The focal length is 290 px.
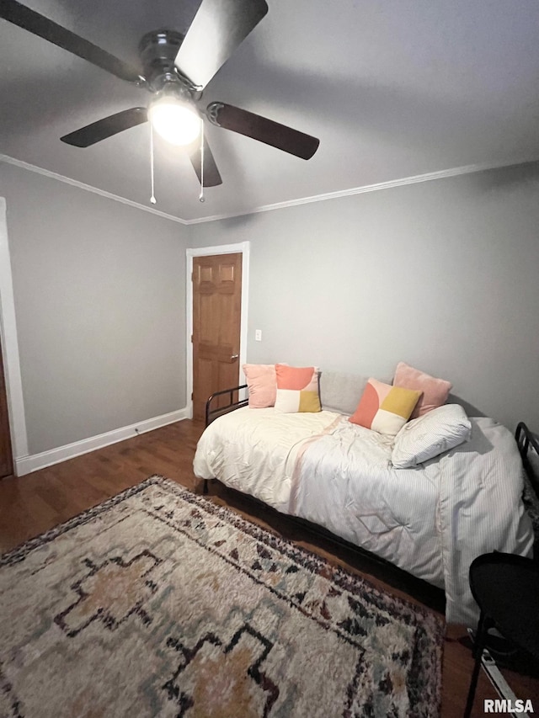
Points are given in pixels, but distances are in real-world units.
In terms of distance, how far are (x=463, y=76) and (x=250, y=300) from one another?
2.34 m

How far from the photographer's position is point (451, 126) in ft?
5.34

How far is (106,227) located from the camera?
2.83m

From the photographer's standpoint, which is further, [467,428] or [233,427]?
[233,427]

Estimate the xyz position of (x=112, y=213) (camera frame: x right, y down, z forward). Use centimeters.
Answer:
(-156, -145, 286)

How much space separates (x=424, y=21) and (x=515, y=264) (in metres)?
1.63

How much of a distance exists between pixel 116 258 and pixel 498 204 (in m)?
3.31

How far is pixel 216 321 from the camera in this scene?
11.6ft

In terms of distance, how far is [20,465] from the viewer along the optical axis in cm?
246

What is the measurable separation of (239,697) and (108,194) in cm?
365

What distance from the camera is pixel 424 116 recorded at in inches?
61.0

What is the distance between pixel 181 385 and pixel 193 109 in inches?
123

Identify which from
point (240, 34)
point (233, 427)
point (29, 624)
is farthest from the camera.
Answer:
point (233, 427)

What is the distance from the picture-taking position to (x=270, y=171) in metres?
2.23

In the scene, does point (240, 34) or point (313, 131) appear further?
point (313, 131)

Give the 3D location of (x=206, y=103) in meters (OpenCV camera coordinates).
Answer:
(-0.33, -1.34, 1.51)

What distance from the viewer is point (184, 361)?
388 cm

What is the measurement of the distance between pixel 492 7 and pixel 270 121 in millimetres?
821

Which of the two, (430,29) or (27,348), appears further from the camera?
(27,348)

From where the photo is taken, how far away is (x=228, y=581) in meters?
1.56

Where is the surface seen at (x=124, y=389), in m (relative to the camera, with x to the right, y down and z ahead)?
(-1.61, 0.34, 3.20)

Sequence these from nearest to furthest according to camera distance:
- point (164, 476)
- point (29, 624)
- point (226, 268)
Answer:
point (29, 624), point (164, 476), point (226, 268)

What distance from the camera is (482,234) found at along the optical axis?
211 cm
